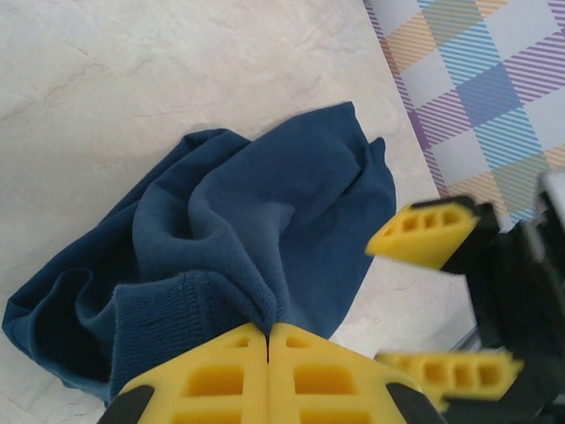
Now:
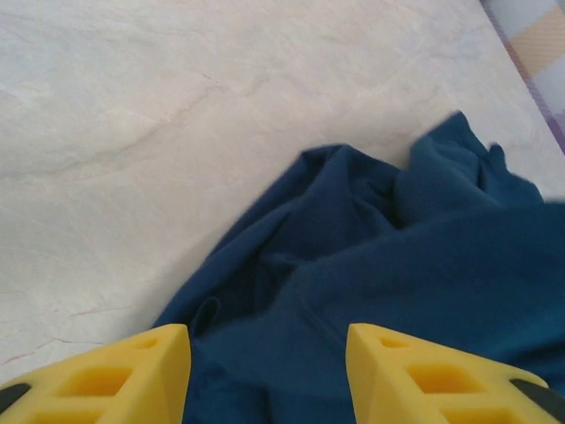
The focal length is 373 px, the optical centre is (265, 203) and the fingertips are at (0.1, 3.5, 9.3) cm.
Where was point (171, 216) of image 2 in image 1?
[43, 200]
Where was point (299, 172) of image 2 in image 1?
[179, 157]
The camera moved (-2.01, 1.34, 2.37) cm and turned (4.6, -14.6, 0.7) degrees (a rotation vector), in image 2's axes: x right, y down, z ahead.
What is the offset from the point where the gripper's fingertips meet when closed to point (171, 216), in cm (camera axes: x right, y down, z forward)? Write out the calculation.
Match in image 1: (43, 200)
Lens distortion: small, but there's too little parallax to triangulate reliably
Depth ≈ 29.3 cm
Right of the camera = (x − centre x) × depth ÷ focal length = (171 − 265) × 29.3 ÷ 373 = -7.4 cm
Down from the camera = (y − centre y) × depth ÷ focal length = (216 − 203) × 29.3 ÷ 373 = 1.0 cm
Offset = (right, down, depth) − fingertips = (-7.4, 1.0, 29.3) − (0.1, 3.5, 9.3) = (-7.5, -2.5, 20.0) cm
Is that point where the fingertips would close? no
